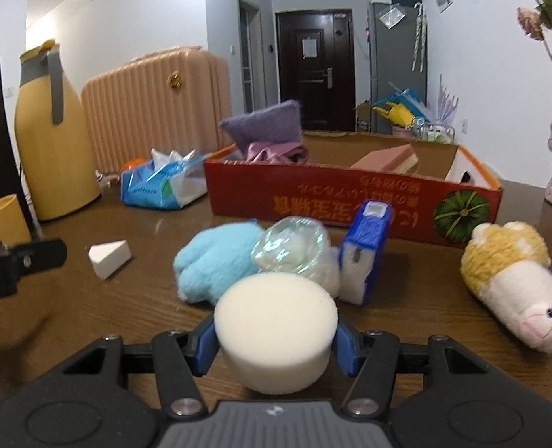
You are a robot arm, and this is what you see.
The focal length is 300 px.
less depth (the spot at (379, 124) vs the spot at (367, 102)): The spot at (379, 124).
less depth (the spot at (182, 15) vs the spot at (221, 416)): The spot at (221, 416).
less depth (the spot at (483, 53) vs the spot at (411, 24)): The spot at (483, 53).
